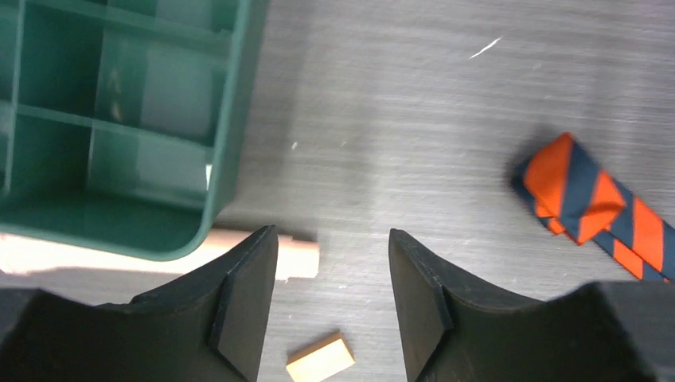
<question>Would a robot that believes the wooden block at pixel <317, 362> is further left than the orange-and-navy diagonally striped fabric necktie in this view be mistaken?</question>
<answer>no</answer>
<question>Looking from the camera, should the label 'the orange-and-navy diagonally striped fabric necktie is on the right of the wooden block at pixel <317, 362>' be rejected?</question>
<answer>no</answer>
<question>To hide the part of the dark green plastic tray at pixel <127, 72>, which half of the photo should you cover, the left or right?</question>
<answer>left</answer>
